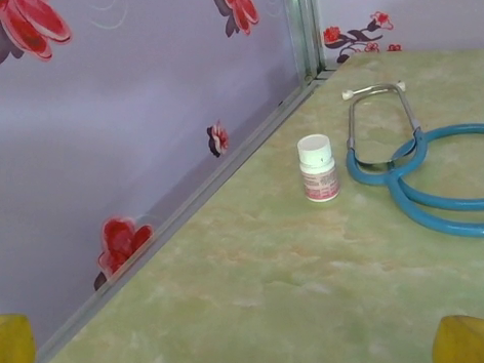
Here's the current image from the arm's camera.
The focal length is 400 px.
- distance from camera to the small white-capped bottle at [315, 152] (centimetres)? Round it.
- Depth: 31 centimetres.
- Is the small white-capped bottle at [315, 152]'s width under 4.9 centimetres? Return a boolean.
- True
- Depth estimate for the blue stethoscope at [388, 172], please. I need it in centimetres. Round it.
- Somewhere near 32 centimetres.
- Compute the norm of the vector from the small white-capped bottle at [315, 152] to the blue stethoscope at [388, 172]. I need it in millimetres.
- Just about 64 millimetres.
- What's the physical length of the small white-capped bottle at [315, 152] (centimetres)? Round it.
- Estimated 5 centimetres.
